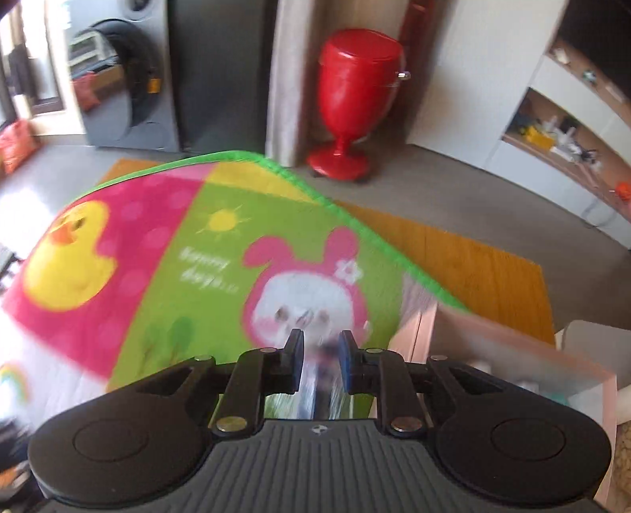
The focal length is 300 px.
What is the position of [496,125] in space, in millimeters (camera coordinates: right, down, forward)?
(893, -660, 1174)

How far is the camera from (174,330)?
0.19 meters

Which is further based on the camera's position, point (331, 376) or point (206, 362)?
point (331, 376)

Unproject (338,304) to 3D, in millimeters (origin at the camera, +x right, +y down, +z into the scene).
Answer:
(18, 36, 222)

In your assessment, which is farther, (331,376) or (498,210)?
(498,210)

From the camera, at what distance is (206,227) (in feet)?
0.80

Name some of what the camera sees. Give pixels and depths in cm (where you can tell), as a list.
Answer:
- pink box (515,348): 15.5 cm
- washing machine (117,77)
- orange floor mat (455,253): 28.6 cm
- red pedestal bin (356,101): 83.6 cm

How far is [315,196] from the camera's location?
11.07 inches

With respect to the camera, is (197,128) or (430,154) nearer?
(197,128)

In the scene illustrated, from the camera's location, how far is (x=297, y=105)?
903 mm

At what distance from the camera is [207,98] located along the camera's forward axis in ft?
3.01

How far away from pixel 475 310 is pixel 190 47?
3.531 feet

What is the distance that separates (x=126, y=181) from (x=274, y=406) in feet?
0.88

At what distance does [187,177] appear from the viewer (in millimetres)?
275

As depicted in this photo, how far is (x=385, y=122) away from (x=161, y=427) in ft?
5.42

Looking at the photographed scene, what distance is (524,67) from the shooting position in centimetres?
88.6

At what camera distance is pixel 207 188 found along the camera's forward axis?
0.27 meters

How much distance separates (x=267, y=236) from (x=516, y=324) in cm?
25.9
